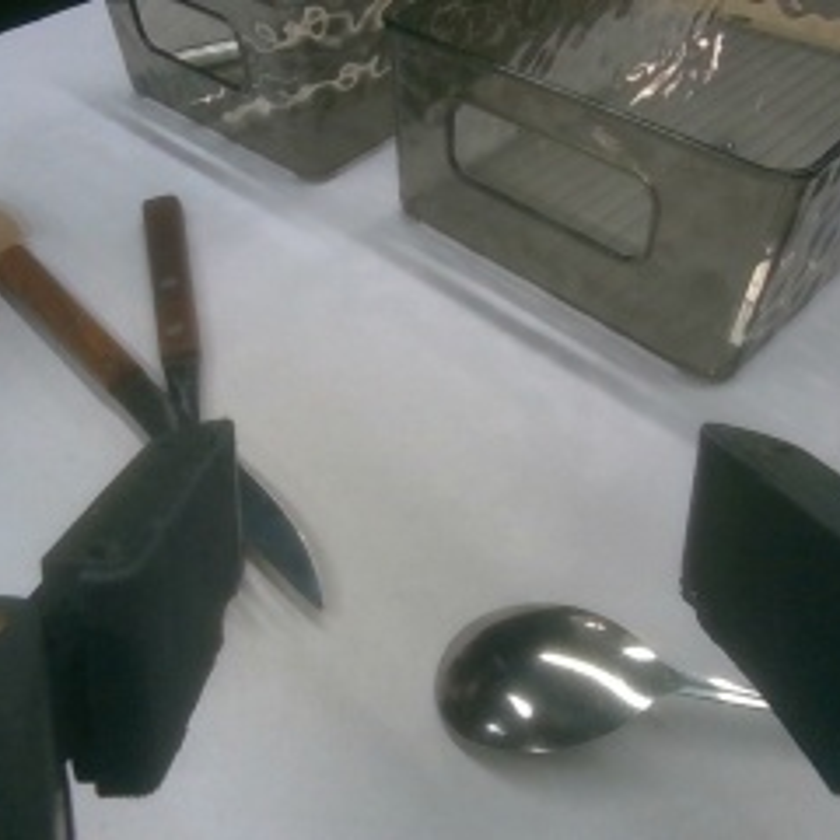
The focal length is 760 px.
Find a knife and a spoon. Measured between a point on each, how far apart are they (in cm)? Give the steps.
Knife: at (33, 288), depth ≈ 28.0 cm
Spoon: at (547, 673), depth ≈ 17.9 cm
Offset in the image plane ≈ 20.1 cm
Depth offset = 28.0 - 17.9 = 10.1 cm
Straight-line distance = sqrt(offset in the image plane^2 + depth offset^2) = sqrt(20.1^2 + 10.1^2) = 22.5 cm
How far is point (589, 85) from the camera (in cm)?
36.3
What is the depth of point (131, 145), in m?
0.365
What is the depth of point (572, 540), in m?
0.210
